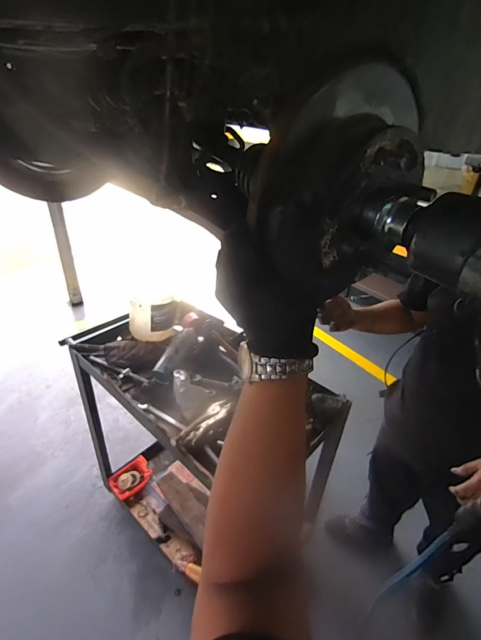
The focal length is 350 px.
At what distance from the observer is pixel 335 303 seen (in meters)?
0.890

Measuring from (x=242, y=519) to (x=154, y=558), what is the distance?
4.395ft

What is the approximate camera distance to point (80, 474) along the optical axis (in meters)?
1.661

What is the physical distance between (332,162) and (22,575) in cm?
181.4

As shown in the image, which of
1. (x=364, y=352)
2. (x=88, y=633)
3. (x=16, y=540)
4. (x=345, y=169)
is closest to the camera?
(x=345, y=169)

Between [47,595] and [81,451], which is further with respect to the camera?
[81,451]

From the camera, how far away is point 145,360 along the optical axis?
1134 millimetres

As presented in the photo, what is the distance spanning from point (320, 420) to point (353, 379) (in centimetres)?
159.6

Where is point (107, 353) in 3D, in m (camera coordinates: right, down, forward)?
(-0.438, 0.112, 1.150)

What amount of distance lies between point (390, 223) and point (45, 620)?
68.36 inches

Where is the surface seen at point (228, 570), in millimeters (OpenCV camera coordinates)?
(-11, 225, 313)

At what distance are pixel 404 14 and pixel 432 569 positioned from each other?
1590 millimetres

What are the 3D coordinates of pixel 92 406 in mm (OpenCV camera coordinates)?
(-555, 326, 1307)

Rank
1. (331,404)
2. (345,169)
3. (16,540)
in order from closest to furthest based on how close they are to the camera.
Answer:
1. (345,169)
2. (331,404)
3. (16,540)

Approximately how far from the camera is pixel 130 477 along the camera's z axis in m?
1.558

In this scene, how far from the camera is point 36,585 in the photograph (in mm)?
1341

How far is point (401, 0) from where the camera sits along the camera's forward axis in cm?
48.4

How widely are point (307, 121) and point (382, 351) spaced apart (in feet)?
8.002

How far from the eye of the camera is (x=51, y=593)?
1320mm

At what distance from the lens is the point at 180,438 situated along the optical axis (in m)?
0.856

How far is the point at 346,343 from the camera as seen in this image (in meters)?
2.589

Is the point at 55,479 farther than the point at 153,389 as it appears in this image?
Yes

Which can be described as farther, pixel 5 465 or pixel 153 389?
pixel 5 465
